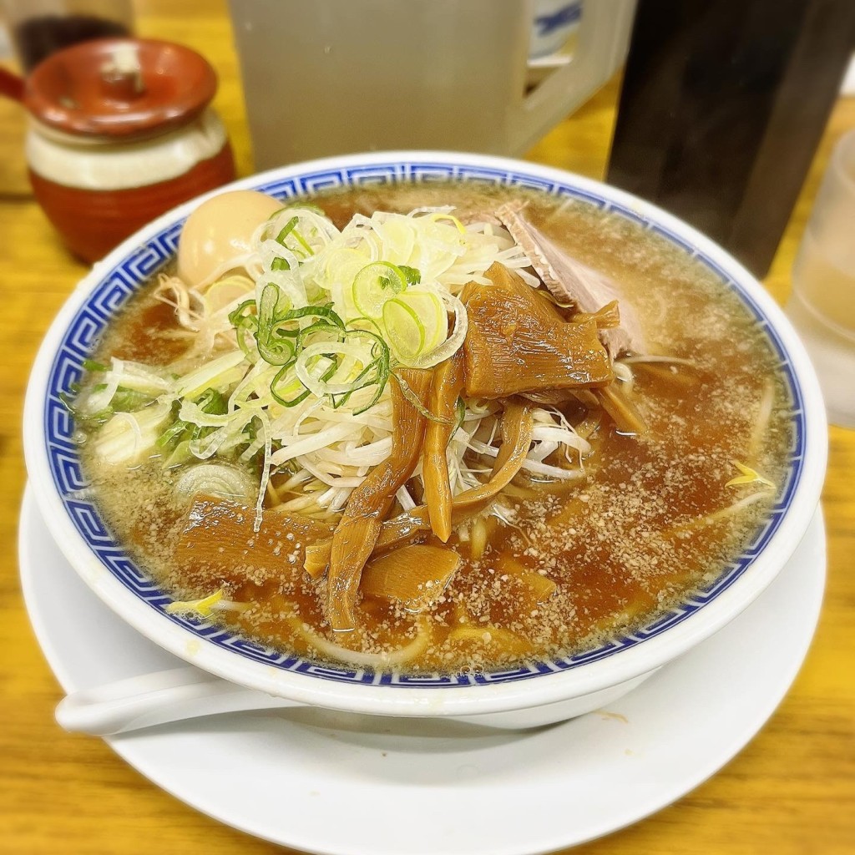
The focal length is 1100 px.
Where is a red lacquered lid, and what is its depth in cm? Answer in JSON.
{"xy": [119, 88], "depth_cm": 42.3}
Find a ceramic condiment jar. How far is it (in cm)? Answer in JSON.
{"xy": [121, 138], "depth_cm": 41.0}
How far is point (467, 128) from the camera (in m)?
0.458
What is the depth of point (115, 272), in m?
0.362
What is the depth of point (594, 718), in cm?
29.8
